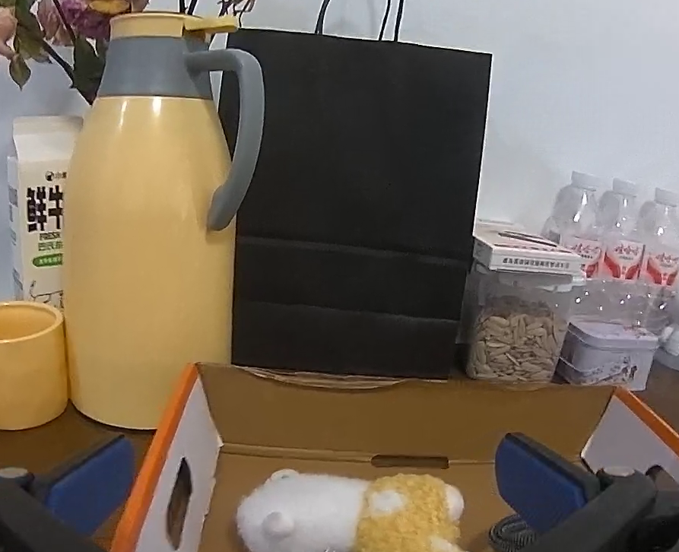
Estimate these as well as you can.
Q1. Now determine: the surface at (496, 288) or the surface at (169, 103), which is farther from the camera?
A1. The surface at (496, 288).

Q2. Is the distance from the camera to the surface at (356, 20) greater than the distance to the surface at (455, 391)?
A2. Yep.

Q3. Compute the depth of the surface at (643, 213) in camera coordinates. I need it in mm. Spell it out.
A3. Six hundred forty-eight millimetres.

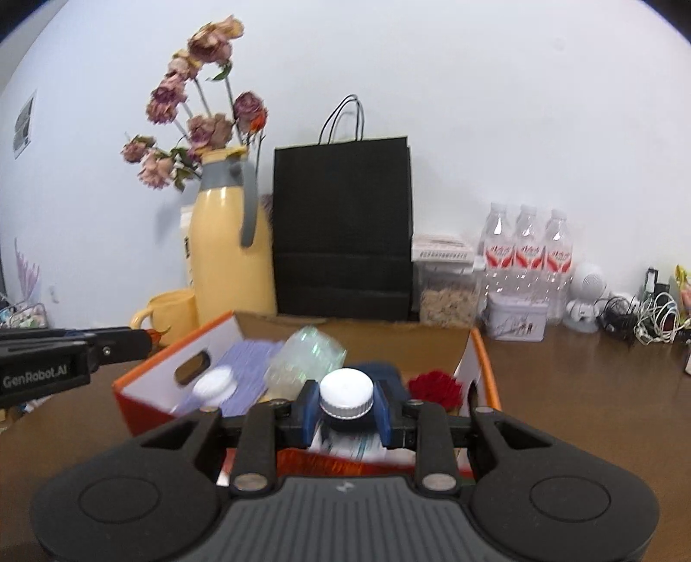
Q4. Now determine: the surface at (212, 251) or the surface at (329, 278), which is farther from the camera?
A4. The surface at (329, 278).

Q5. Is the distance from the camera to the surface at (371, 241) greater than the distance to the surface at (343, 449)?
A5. Yep.

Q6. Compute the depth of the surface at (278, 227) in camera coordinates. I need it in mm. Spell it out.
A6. Five hundred sixty-nine millimetres.

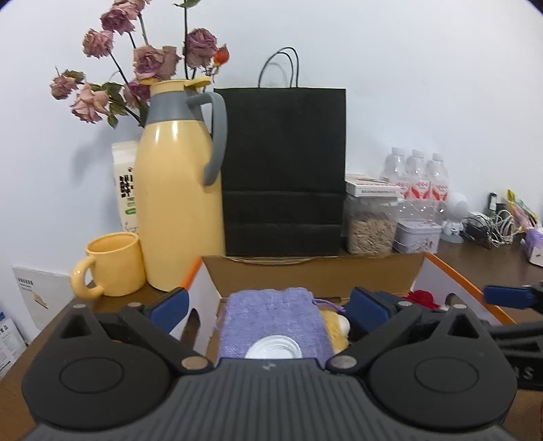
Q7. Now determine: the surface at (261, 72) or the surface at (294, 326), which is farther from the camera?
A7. The surface at (261, 72).

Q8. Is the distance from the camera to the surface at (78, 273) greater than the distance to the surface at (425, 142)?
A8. Nope.

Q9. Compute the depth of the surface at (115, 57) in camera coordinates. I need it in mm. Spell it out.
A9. Four hundred fifty-six millimetres.

